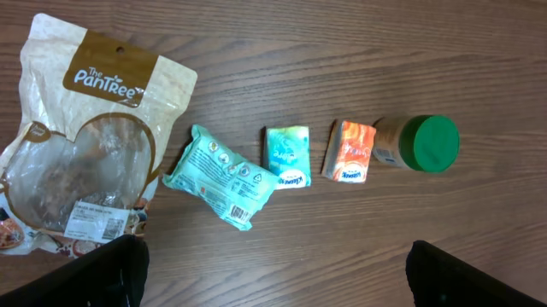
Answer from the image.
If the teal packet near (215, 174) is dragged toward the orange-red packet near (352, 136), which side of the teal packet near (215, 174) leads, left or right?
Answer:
right
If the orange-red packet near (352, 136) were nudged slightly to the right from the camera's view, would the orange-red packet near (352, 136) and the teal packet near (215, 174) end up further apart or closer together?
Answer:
further apart
